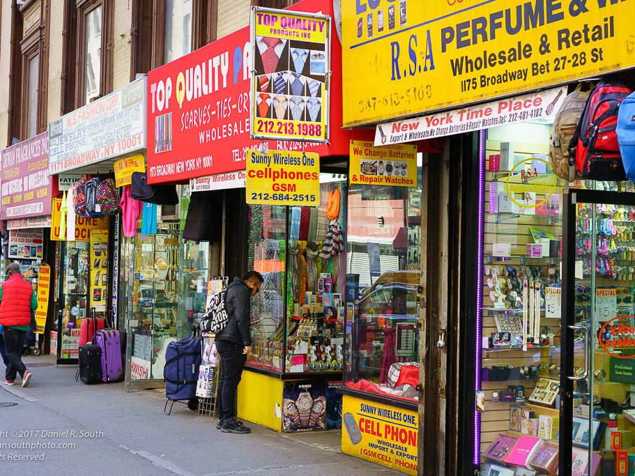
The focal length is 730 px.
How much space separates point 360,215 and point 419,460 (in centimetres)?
251

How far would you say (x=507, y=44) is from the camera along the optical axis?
5115 mm

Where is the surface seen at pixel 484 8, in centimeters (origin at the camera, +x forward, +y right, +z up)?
(527, 119, 164)

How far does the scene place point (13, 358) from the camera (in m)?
11.6

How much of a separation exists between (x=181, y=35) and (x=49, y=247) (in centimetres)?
756

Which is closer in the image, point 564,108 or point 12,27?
point 564,108

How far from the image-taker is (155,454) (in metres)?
7.35

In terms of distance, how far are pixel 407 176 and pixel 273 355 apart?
3298 mm

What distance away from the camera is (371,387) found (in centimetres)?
724

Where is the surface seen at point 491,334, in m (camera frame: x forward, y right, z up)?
(6.17, 1.45, -0.81)

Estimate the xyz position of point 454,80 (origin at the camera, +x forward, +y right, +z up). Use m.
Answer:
(5.56, 1.03, 1.19)

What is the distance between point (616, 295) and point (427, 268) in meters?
1.54

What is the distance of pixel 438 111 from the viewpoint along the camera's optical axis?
230 inches

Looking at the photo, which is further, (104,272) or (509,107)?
(104,272)

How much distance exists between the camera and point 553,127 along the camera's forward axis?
459 cm

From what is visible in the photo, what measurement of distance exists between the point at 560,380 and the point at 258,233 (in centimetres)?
513

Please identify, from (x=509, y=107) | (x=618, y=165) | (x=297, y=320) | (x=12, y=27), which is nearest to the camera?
(x=618, y=165)

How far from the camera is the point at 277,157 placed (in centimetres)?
700

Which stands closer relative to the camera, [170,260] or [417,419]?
[417,419]

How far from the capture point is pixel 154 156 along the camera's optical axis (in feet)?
33.0

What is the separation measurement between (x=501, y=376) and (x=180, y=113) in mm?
5436

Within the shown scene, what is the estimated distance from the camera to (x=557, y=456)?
5.58 m

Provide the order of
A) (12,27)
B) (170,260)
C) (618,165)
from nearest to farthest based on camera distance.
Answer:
(618,165) → (170,260) → (12,27)
